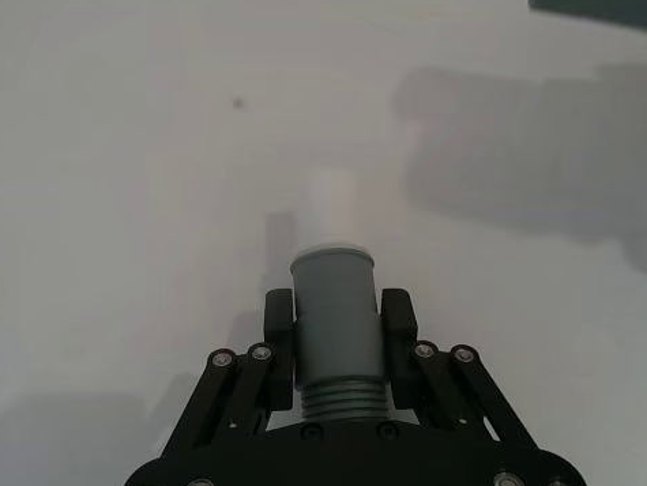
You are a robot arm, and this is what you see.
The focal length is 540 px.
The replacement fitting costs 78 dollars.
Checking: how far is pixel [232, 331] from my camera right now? 16.9 cm
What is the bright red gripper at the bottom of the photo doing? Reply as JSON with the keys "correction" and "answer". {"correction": "The gripper is black, not bright red.", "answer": "It has a grey cylindrical part between its jaws."}
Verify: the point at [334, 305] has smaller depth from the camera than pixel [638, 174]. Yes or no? Yes
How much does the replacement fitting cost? The replacement fitting costs 78 dollars.
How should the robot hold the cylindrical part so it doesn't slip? Grip both sides firmly and evenly.
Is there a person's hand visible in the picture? No, there isn't.
